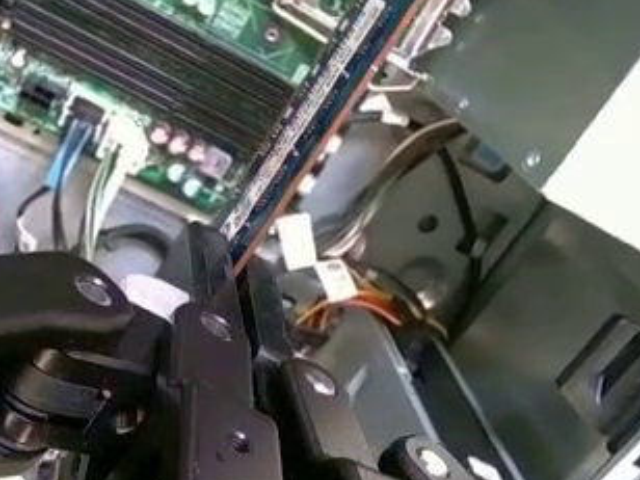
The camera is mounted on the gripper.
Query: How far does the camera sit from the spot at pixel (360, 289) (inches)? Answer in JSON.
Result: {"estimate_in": 14.6}
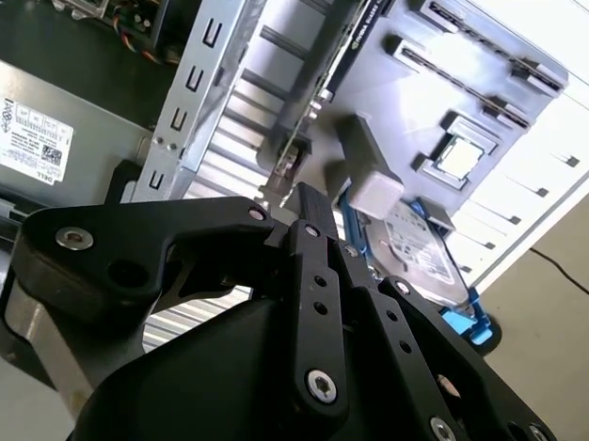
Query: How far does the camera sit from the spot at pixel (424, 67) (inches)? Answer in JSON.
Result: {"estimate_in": 12.5}
